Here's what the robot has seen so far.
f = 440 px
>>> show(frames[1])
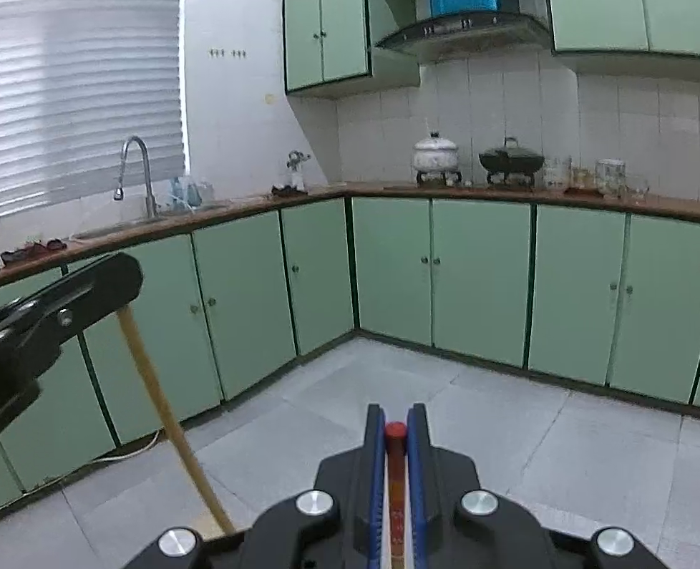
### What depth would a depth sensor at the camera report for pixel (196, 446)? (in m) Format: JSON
{"result_m": 1.49}

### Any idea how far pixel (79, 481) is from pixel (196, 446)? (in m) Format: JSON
{"result_m": 0.49}

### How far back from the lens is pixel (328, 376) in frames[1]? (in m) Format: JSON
{"result_m": 1.94}

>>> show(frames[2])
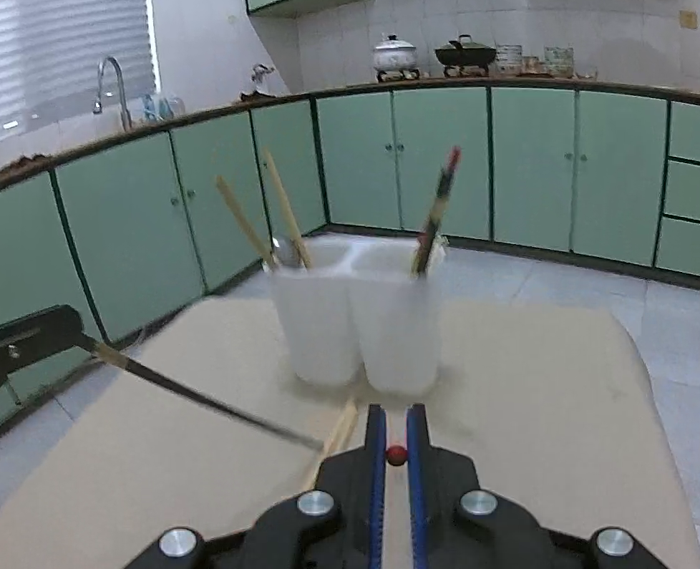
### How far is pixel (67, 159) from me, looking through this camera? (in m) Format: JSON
{"result_m": 1.23}

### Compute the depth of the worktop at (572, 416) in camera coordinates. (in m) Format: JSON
{"result_m": 0.32}

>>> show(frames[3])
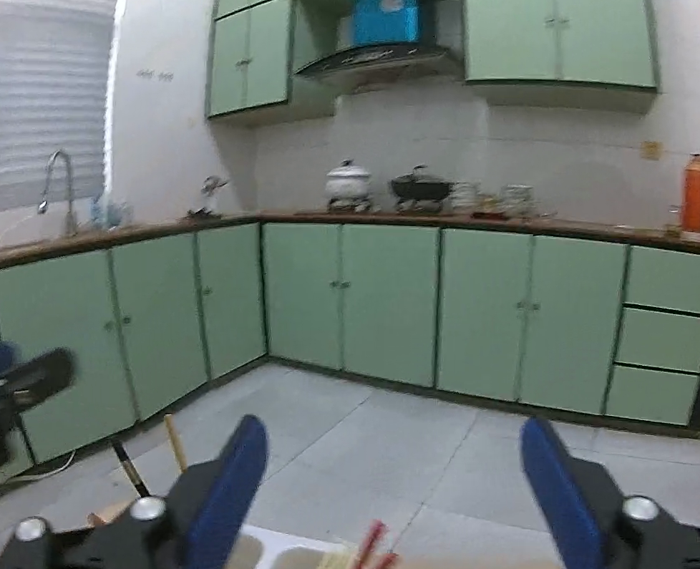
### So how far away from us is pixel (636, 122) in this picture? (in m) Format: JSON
{"result_m": 1.63}

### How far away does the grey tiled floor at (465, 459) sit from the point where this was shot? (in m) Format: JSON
{"result_m": 1.38}

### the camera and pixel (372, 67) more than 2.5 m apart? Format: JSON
{"result": false}

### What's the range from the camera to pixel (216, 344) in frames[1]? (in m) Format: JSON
{"result_m": 1.64}

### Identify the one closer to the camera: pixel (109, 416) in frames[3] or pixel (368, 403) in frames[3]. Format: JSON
{"result": "pixel (109, 416) in frames[3]"}

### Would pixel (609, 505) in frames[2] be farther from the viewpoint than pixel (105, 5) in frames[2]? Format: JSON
{"result": false}

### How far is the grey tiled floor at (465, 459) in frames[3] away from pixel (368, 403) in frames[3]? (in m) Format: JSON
{"result_m": 0.57}

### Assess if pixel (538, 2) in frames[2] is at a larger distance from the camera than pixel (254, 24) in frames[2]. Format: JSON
{"result": false}

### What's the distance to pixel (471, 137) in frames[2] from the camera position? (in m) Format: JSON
{"result_m": 1.74}

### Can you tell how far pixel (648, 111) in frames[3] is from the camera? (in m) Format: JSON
{"result_m": 1.54}

